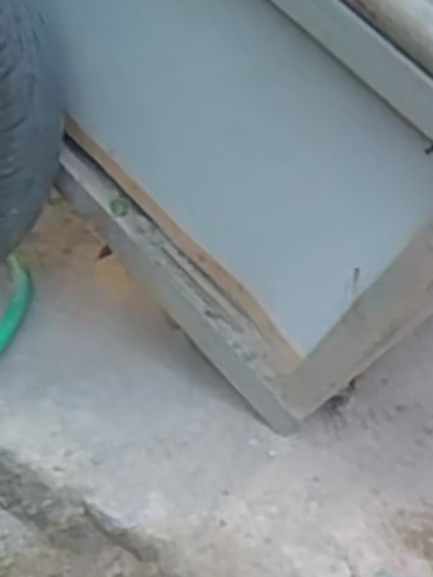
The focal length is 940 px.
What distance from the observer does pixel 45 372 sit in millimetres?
996

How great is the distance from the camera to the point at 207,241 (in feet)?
3.573

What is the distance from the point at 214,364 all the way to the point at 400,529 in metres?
0.265

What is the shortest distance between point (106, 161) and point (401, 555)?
0.509 metres

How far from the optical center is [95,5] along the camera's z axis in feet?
3.058

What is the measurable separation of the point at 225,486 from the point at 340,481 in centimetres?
11.9

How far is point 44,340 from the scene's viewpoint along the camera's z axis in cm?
103.1

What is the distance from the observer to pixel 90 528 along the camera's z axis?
870mm

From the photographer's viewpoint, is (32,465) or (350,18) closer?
(350,18)

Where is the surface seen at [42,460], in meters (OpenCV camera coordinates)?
(-0.168, 0.167, 0.904)

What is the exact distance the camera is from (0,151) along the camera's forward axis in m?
0.947

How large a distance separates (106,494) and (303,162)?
16.59 inches

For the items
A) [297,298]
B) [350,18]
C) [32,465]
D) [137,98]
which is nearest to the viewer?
[350,18]

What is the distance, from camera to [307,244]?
1.086m

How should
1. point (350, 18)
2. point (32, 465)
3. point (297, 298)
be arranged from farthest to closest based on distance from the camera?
point (297, 298) > point (32, 465) > point (350, 18)

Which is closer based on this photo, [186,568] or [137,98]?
[186,568]

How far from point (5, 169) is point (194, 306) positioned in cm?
24.9

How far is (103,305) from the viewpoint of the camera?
107.3 cm

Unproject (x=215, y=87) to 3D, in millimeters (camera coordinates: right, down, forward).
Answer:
(-1, -214, 994)

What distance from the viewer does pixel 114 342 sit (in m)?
1.054

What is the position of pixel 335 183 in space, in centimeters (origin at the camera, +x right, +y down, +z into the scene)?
(13.2, -11.6, 104.4)

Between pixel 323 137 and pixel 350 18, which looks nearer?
pixel 350 18

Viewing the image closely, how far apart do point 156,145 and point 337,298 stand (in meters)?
0.277
